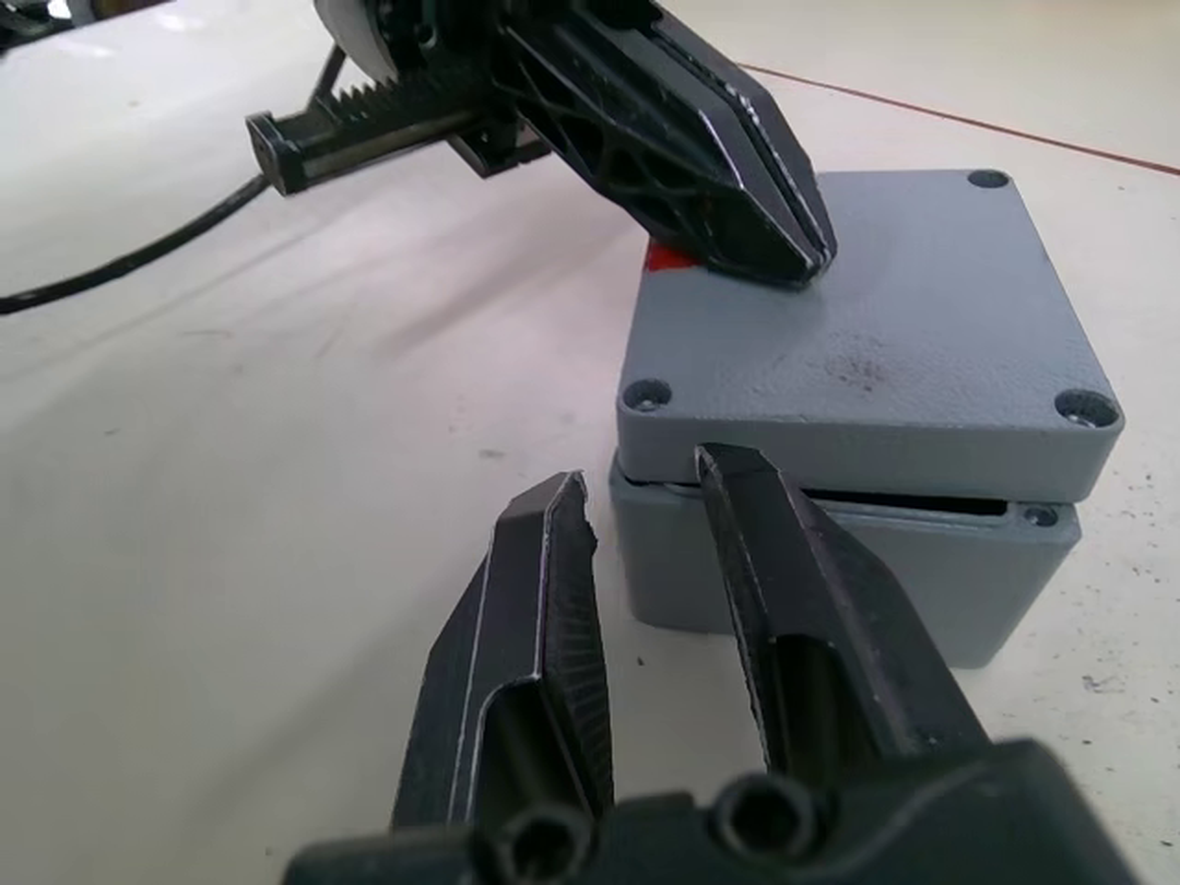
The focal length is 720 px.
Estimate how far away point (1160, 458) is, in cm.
16.6
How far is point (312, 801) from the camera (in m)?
0.13
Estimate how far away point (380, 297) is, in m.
0.23
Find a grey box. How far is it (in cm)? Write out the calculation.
Location: (932, 369)
Edge pixels: (635, 318), (1086, 341)
Span in the image = √((1086 − 635)² + (341 − 318)²) = 452 px
True span ≈ 6.9 cm
Distance = focal length × true span / span in the image = 720 × 6.9 / 452 = 11.0 cm
